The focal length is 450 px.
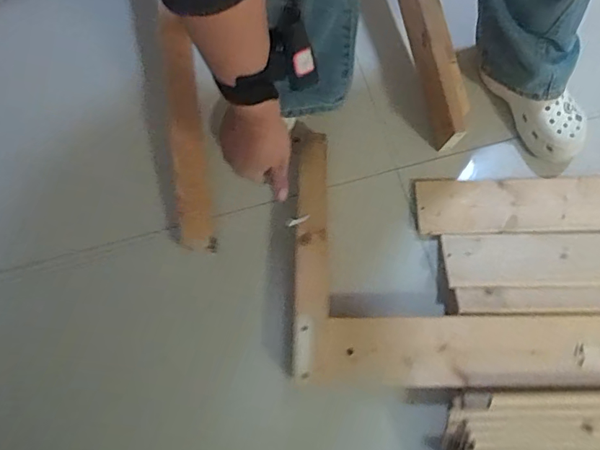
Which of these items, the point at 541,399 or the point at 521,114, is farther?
the point at 521,114

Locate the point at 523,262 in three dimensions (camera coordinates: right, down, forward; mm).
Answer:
(349, 59, 680)

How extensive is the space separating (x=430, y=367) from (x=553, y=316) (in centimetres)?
20.5

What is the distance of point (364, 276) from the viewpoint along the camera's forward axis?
69.5 centimetres

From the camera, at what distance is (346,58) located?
682 millimetres

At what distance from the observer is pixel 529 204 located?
72.0cm

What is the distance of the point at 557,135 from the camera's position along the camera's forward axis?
70.5 centimetres

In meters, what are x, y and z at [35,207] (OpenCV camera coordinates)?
(-0.525, -0.035, 0.933)

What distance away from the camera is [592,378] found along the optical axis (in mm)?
600

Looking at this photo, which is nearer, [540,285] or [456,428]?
[456,428]

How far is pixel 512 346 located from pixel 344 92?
0.460 m

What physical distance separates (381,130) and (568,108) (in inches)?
12.28

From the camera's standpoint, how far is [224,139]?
500 mm

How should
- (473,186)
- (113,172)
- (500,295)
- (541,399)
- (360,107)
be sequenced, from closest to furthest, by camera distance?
1. (541,399)
2. (500,295)
3. (473,186)
4. (360,107)
5. (113,172)

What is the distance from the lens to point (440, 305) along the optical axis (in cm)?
69.5

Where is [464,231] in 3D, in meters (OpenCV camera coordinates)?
(0.266, 0.011, 0.714)

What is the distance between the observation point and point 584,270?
671mm

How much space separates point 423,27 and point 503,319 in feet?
1.548

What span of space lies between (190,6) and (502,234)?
57.9cm

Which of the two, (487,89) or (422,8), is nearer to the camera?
(422,8)

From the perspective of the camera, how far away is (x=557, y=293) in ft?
2.169

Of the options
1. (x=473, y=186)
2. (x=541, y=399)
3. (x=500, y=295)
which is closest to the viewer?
(x=541, y=399)

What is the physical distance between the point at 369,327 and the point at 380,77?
45.8 centimetres
